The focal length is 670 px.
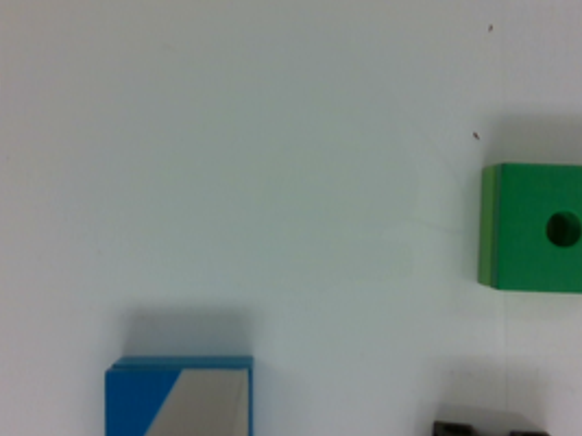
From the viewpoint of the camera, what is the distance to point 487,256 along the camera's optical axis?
33.0cm

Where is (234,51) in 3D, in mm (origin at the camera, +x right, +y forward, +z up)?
(-29, 338, 84)

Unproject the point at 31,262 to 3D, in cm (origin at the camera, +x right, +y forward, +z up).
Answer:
(-13.1, 33.7, -2.3)

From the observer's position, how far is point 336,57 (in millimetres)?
339

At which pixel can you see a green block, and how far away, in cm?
[552, 227], 32.5 cm

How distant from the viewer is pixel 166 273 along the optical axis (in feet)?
1.112

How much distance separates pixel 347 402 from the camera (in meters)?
0.342

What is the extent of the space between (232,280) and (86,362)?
0.278ft

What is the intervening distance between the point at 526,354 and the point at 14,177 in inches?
10.78

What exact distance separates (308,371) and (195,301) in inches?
2.67

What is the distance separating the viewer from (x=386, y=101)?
340 millimetres

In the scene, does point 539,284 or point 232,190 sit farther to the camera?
point 232,190

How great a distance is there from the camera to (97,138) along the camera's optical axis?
0.337 metres

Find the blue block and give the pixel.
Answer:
[131,415]

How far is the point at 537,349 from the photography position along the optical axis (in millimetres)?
344

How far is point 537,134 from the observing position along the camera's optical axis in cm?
34.2

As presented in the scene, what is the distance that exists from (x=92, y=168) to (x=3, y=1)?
9.4 cm

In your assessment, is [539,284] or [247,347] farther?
[247,347]
